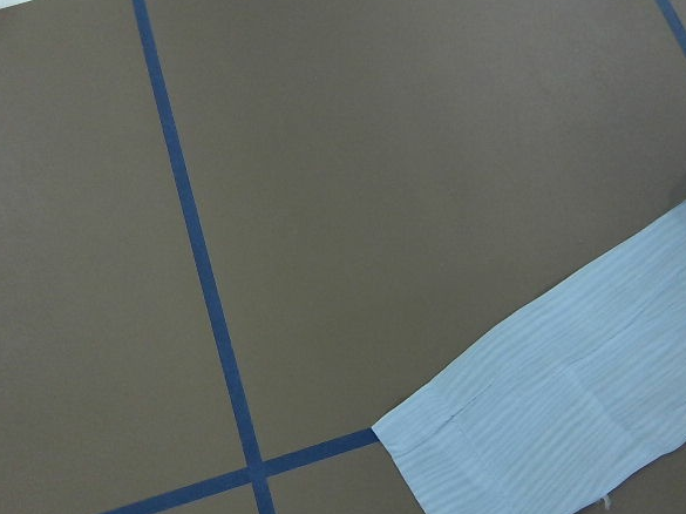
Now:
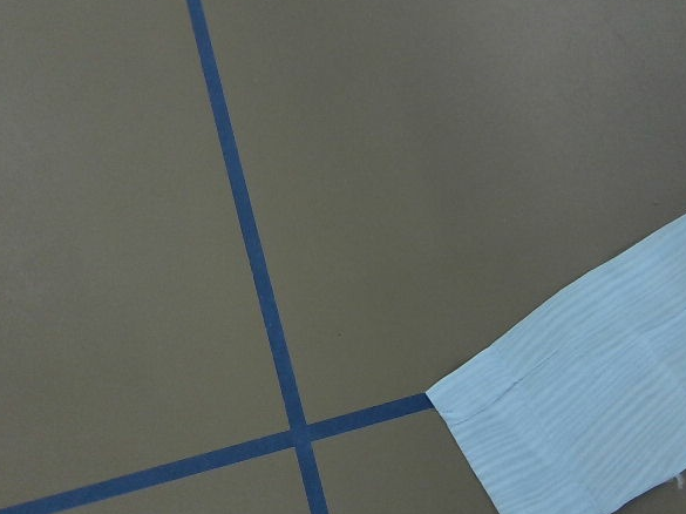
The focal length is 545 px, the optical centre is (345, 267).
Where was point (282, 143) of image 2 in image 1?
[235, 200]
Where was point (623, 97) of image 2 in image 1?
[547, 146]
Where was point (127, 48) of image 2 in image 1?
[91, 116]
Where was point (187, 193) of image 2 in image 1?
[148, 248]
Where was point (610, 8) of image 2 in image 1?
[534, 64]
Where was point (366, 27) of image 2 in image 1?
[311, 89]
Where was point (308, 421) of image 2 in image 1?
[264, 458]
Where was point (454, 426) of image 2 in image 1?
[398, 458]
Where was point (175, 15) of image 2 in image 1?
[135, 84]
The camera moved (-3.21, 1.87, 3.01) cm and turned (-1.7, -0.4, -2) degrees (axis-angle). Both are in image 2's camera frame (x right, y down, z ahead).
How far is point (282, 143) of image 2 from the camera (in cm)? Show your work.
Match in image 1: (235, 200)
Lens distortion: small
Without the rotation = (235, 200) rotated by (1.7, 0.4, 2) degrees = (241, 180)
Parallax in x = 241 - 282 = -41 px
Pixels from centre = 241 - 345 = -104 px
Depth = (focal length * move right - pixels from centre * move ahead) / parallax = (545 * (-3.21) - (-104) * 3.01) / (-41) = (-1749.45 - (-313.04)) / (-41) = -1436.41 / (-41) = 35.0 cm
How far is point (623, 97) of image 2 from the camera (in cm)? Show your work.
Match in image 1: (547, 146)
Lens distortion: small
Without the rotation = (547, 146) rotated by (1.7, 0.4, 2) degrees = (557, 136)
Parallax in x = 557 - 623 = -66 px
Pixels from centre = 557 - 345 = 212 px
Depth = (focal length * move right - pixels from centre * move ahead) / parallax = (545 * (-3.21) - 212 * 3.01) / (-66) = (-1749.45 - 638.12) / (-66) = -2387.57 / (-66) = 36.2 cm
